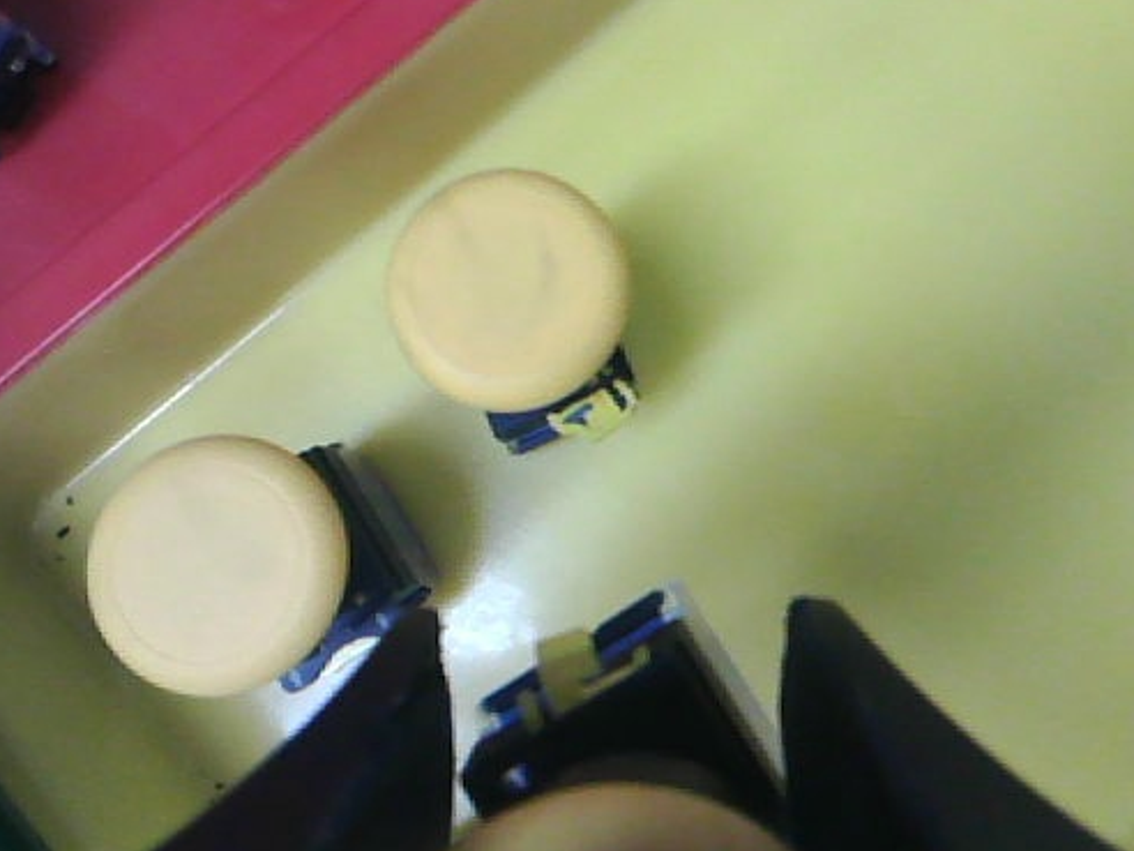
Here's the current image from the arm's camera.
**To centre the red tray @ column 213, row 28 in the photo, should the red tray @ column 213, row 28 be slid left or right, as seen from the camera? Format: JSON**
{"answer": "right"}

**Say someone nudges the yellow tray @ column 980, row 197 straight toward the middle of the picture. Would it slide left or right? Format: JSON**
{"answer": "left"}

